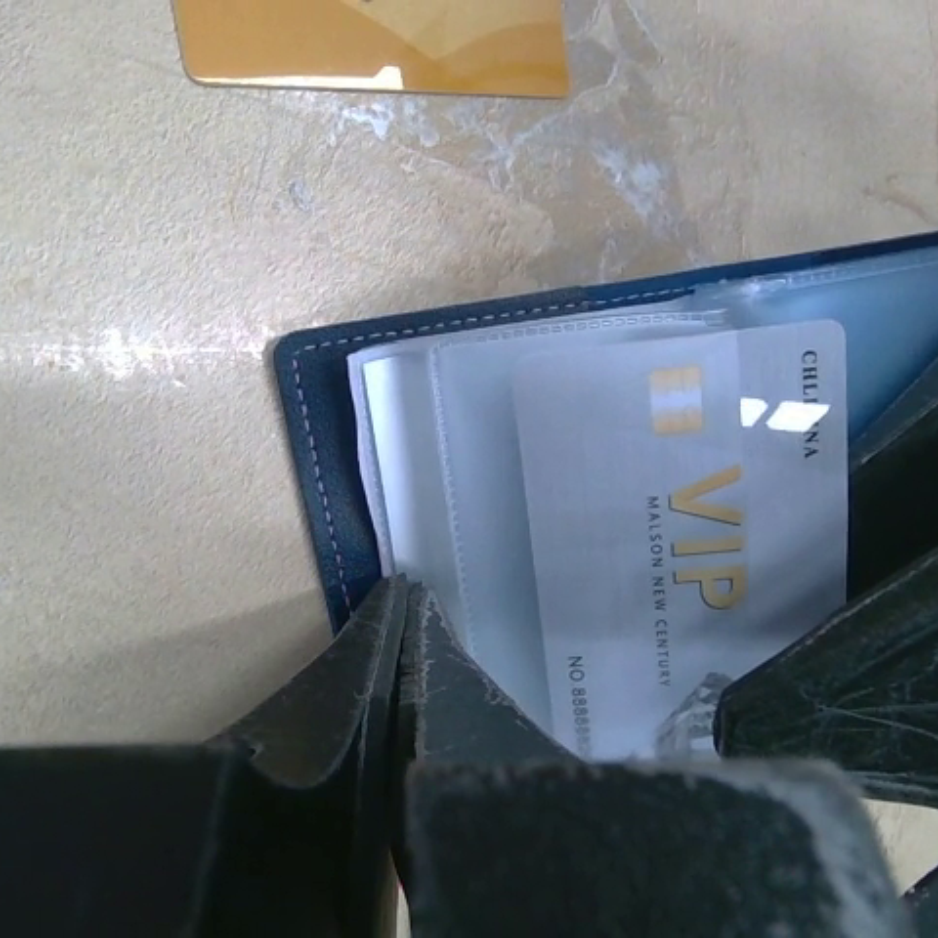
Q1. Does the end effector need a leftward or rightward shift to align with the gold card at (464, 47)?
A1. Right

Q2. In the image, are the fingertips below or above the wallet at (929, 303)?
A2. Below

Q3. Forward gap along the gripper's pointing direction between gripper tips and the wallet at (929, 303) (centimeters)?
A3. 3.1 centimeters

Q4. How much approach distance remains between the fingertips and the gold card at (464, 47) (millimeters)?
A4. 90 millimeters

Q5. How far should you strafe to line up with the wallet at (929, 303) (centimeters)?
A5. 9.4 centimeters right

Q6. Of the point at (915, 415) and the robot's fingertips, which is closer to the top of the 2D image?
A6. The point at (915, 415)

